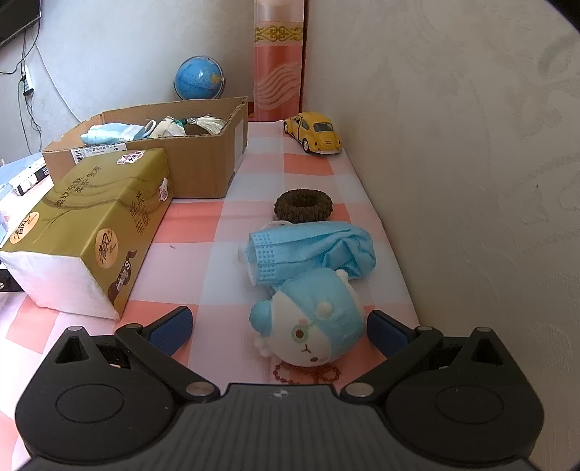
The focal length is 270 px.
Looking from the camera, how much further away is the yellow toy car at (315, 132) than the brown scrunchie at (303, 205), in centimetres? Leave out the unit.
9.1

Looking at this photo, what's the depth of the blue face mask at (308, 250), in centimetres? Leave out the unit.
15.4

Does the point at (124, 288) or the point at (223, 135) sit farther from the camera?
point at (223, 135)

How far away does the point at (457, 137) sit from the point where this was shot, in centimetres? Leave out the unit.
12.0

Who's farther from the camera here, the point at (262, 307) or the point at (238, 404)?
point at (262, 307)

Which has the larger distance to the camera, the point at (59, 171) or the point at (344, 356)?
point at (59, 171)

